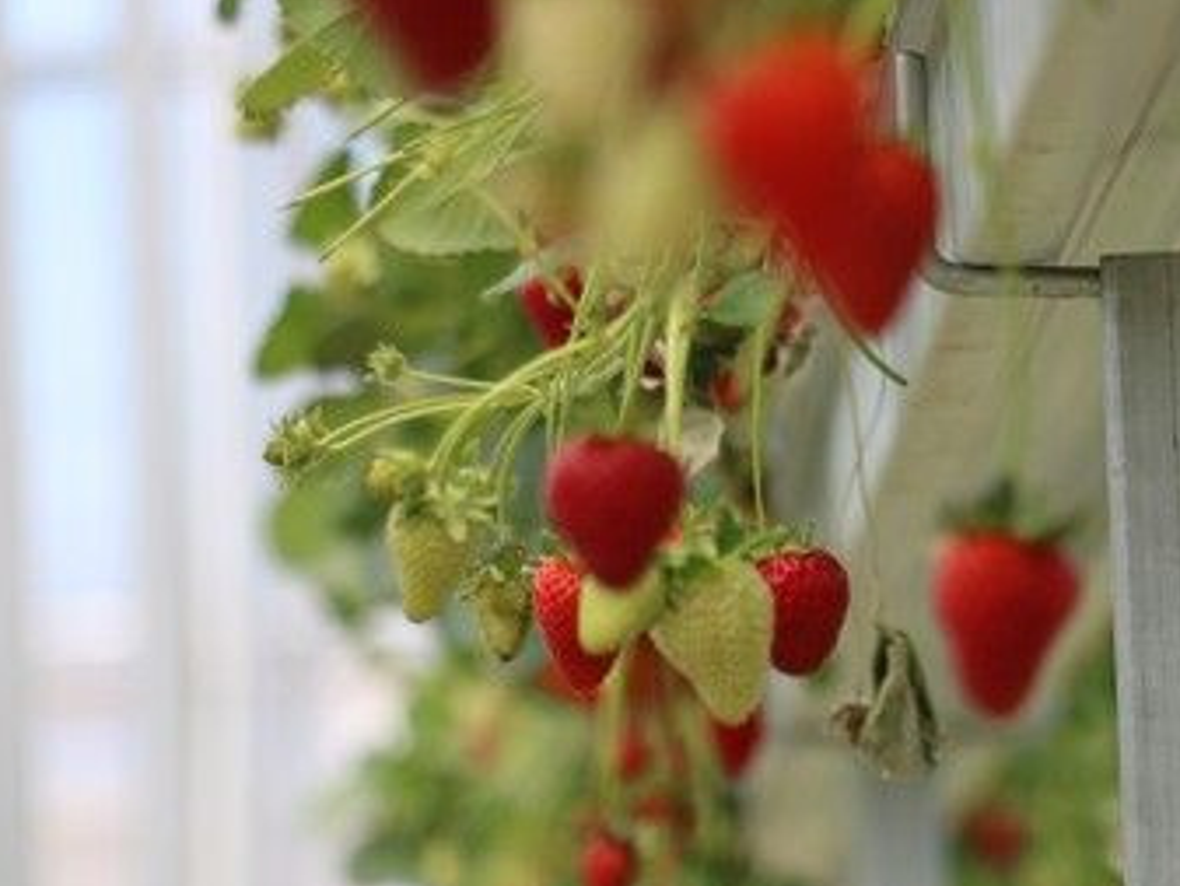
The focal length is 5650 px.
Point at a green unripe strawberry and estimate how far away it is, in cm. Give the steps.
Position in the image: (719, 639)
Edge pixels: (719, 562), (726, 719)
Size in pixels = sqrt((726 - 719)^2 + (719 - 562)^2) = 157 px
Actual size ≈ 3.4 cm
Distance from the camera = focal length * actual size / size in pixels = 5650 * 3.4 / 157 = 122.4 cm
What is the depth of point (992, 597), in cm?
118.8
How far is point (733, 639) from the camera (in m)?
1.216
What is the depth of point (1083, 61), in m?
1.090
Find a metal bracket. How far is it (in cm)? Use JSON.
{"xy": [1090, 274], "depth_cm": 129.0}
